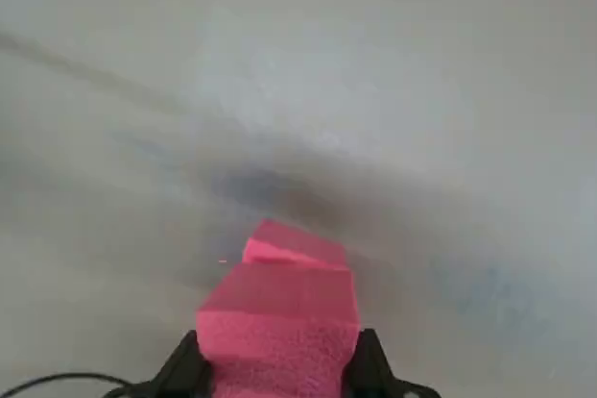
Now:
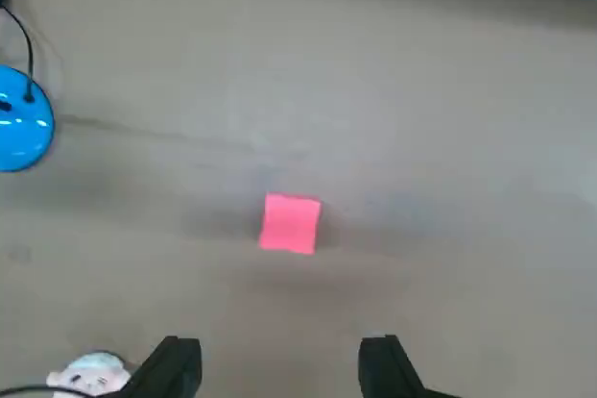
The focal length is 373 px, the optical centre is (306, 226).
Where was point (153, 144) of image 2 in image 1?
[42, 80]
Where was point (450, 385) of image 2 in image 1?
out of view
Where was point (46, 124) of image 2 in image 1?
out of view
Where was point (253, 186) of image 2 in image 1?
[226, 200]
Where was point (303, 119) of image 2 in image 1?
[348, 89]
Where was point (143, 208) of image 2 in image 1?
[12, 199]
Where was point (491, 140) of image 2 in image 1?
out of view
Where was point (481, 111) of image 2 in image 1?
out of view
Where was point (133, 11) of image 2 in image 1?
out of view
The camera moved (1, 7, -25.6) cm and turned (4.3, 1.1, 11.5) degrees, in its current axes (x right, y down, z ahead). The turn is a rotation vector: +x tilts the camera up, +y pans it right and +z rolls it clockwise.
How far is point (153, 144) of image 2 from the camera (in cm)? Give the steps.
Match in image 1: (42, 80)
Lens distortion: small
Corrected for the turn = (42, 80) rotated by (-4.3, -1.1, -11.5) degrees = (16, 165)
Parallax in x = 16 − 153 = -137 px
Pixels from centre = 16 − 306 = -290 px
Depth = (focal length × move right − pixels from centre × move ahead) / parallax = (373 × 1 − (-290) × (-25.6)) / (-137) = (373 − 7424) / (-137) = -7051 / (-137) = 51.5 cm
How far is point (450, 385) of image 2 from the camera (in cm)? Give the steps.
Match in image 1: out of view, so can't triangulate
Depth by eye ≈ 57.7 cm
